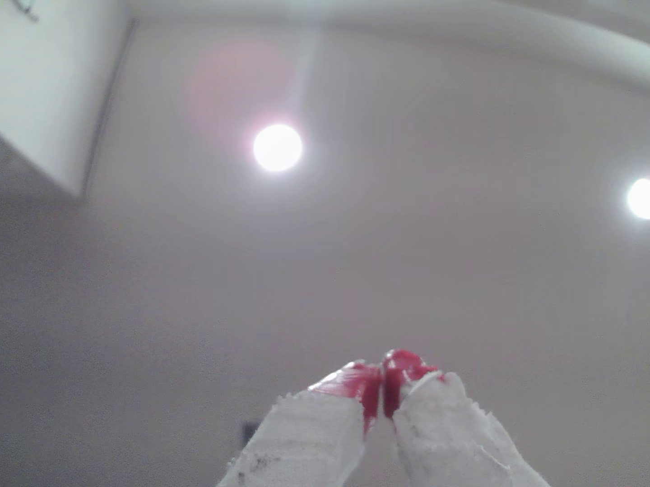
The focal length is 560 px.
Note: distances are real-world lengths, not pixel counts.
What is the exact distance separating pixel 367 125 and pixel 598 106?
40.9 cm

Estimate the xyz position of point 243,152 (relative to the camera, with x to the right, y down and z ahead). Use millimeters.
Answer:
(-117, -132, 794)

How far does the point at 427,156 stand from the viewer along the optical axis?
2.628 feet

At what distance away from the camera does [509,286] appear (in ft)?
2.564

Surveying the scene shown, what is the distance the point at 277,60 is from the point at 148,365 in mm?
495

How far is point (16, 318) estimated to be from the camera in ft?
2.493

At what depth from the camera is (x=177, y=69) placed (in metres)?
0.809

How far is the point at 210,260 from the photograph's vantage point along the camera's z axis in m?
0.775

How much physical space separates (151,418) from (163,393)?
0.045 m

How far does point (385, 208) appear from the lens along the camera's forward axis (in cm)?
79.0

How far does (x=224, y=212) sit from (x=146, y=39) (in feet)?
1.081

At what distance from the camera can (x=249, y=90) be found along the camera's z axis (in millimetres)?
806

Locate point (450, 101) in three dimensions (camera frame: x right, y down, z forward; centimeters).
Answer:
(19.1, -21.9, 81.3)

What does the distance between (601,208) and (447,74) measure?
328mm

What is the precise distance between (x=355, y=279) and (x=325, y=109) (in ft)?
0.835

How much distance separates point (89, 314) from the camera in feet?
2.504

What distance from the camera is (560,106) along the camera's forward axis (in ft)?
2.687

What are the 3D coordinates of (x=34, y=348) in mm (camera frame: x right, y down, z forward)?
(-463, 165, 756)
